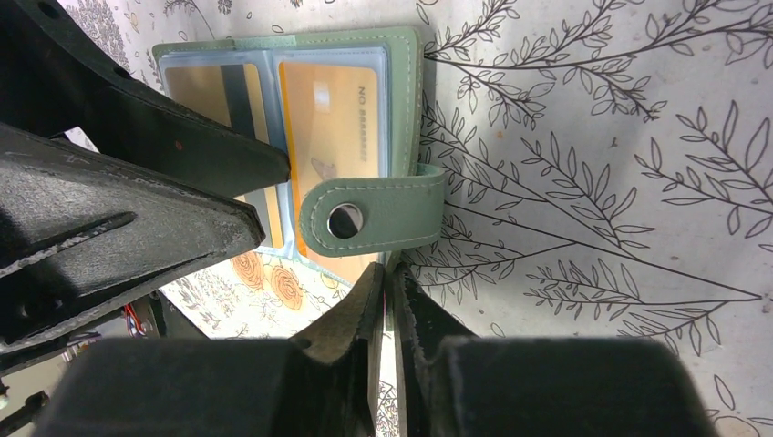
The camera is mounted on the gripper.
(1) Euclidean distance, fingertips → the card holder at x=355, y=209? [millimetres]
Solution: 48 mm.
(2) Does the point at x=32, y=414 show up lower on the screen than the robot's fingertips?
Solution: Yes.
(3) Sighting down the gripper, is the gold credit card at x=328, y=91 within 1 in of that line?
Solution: No.
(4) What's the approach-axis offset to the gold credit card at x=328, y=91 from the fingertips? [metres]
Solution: 0.043 m.
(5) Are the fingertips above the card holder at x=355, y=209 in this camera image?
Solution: No.
